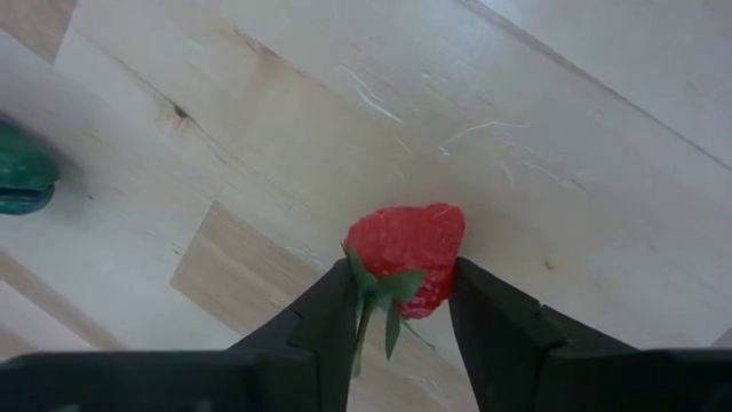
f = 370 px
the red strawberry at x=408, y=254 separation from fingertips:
1.6 cm.
